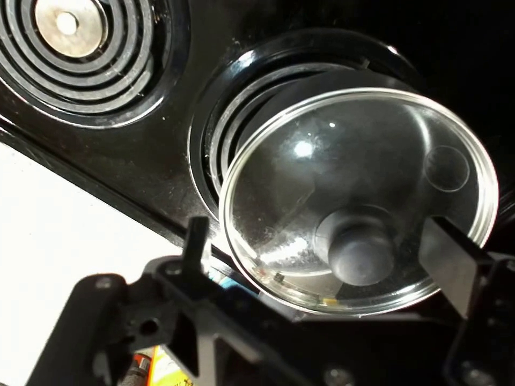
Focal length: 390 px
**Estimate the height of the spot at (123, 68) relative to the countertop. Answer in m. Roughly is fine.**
0.06 meters.

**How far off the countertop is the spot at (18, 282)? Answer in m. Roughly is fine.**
0.00 meters.

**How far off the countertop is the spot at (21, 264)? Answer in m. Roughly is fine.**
0.00 meters.

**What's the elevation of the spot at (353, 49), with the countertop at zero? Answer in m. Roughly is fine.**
0.05 meters.

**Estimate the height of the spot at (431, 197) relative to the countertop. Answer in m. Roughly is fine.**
0.15 meters.

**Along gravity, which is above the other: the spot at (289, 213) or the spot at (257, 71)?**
The spot at (289, 213).

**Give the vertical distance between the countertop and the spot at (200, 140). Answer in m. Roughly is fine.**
0.05 meters.

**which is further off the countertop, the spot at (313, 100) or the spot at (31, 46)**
The spot at (313, 100).

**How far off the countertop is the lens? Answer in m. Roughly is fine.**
0.39 meters.

